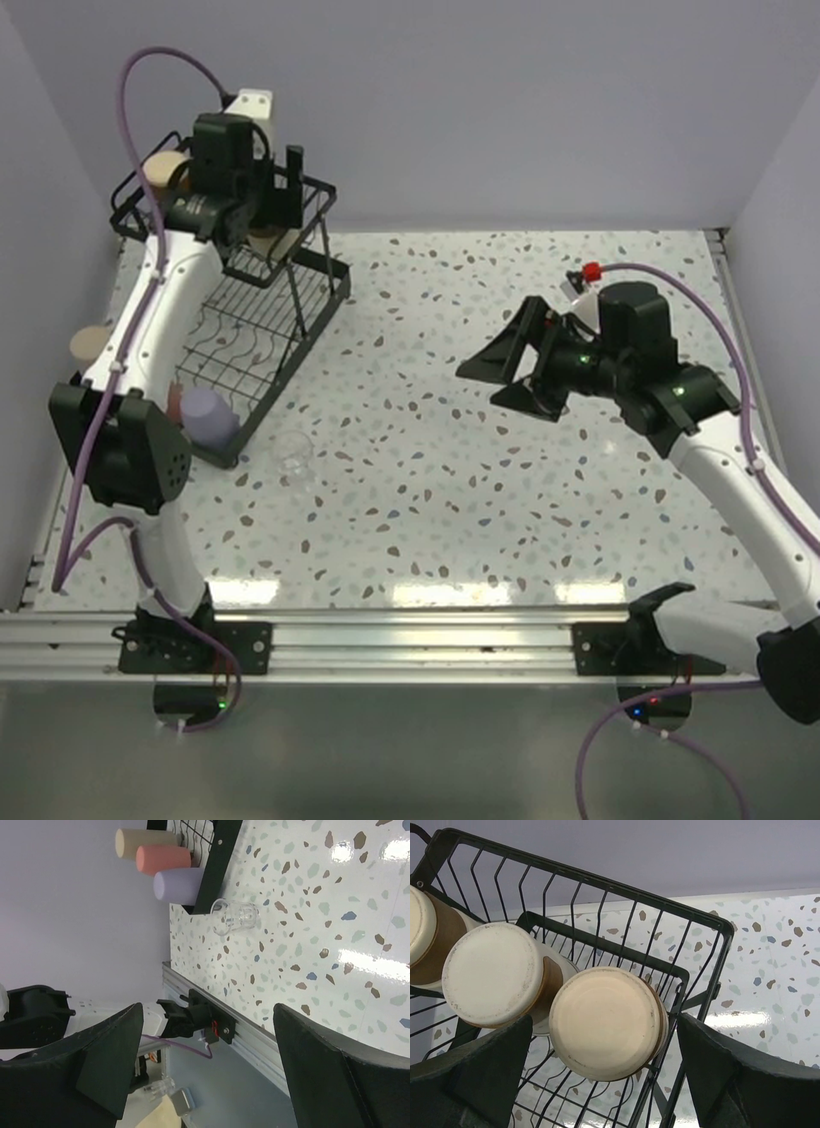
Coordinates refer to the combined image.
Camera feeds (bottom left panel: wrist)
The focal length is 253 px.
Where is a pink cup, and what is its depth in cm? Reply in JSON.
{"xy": [163, 858], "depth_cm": 53.5}
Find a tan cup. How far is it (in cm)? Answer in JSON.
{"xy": [141, 841], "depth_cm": 56.0}
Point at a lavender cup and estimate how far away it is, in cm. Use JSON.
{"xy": [176, 884], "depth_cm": 47.1}
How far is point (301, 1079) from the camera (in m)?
0.101
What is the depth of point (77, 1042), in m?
0.087
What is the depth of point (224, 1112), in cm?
68.4
